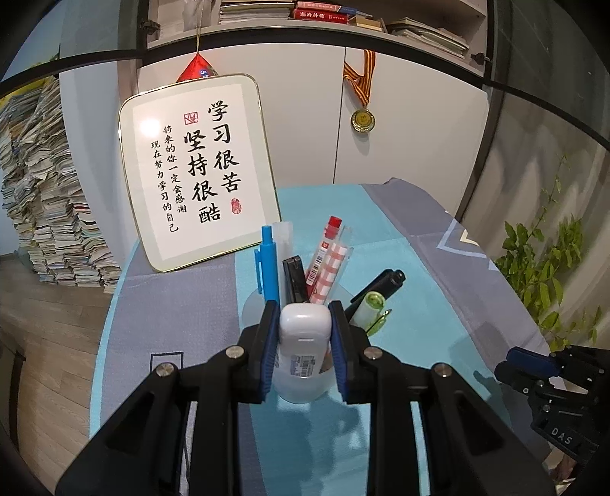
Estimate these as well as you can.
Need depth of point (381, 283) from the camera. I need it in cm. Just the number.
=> 11.6
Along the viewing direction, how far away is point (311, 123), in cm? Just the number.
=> 53.3
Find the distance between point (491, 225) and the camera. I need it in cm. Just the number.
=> 71.4
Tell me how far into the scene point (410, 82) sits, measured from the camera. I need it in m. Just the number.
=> 0.469
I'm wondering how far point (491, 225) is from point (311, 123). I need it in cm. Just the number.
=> 78.1
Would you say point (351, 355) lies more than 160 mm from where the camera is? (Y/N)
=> N.
